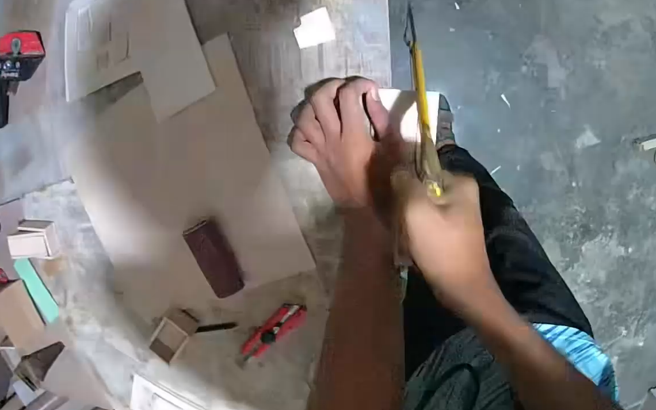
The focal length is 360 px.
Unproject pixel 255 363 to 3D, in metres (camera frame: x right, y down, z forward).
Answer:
(-0.123, 0.242, 0.511)

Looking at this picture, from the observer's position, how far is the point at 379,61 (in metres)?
0.373

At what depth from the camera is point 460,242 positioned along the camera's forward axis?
9.53 inches

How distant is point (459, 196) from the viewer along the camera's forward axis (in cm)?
27.0

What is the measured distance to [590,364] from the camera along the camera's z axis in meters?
0.369

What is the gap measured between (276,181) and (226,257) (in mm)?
117

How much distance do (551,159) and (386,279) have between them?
1147 millimetres

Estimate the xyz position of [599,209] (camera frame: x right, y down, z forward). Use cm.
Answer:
(111.1, -0.9, 115.0)

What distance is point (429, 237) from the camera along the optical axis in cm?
24.6

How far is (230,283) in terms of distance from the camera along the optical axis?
0.448m

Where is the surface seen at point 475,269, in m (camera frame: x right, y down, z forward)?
(0.106, 0.046, 0.237)

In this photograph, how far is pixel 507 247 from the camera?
1.913 feet

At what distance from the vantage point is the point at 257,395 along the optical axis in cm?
53.7

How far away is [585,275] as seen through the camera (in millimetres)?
1212

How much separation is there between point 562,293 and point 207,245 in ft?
1.839

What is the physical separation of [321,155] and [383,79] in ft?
0.362

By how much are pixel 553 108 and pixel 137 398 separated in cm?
152.6
